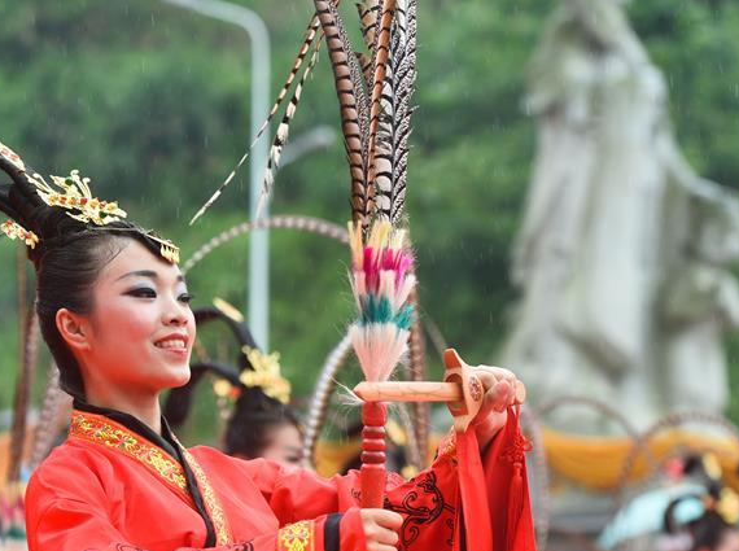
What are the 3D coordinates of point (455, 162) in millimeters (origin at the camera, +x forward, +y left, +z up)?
(41059, -1080, 1414)

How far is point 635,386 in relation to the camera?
33.9 meters

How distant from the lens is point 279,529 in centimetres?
624

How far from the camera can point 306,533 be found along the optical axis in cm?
595

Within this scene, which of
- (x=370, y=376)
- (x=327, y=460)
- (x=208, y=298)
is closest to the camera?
(x=370, y=376)

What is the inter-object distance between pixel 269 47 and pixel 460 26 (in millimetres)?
3347

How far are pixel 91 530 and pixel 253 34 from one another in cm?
3150

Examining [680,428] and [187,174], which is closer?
[680,428]

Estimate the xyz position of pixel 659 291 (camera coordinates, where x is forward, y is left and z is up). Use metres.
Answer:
(35.25, -3.11, -0.17)

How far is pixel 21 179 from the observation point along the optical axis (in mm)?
7017

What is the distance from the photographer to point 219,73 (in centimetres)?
4357

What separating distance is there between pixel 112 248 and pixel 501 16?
119 feet

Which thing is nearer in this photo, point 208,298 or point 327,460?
point 327,460

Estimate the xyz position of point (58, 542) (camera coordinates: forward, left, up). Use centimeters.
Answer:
(612, 58, -50)

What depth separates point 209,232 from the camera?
41.5 m

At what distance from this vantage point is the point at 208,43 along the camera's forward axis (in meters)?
46.2

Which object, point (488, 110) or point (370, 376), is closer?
point (370, 376)

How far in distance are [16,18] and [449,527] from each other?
37829 mm

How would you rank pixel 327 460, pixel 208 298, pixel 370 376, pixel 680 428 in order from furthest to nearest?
pixel 208 298 > pixel 680 428 > pixel 327 460 > pixel 370 376

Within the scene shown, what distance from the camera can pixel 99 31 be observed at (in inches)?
1790

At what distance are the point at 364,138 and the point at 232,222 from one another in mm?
35158

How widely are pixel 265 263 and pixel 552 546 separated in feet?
27.4

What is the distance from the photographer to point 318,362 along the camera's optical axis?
3960 centimetres
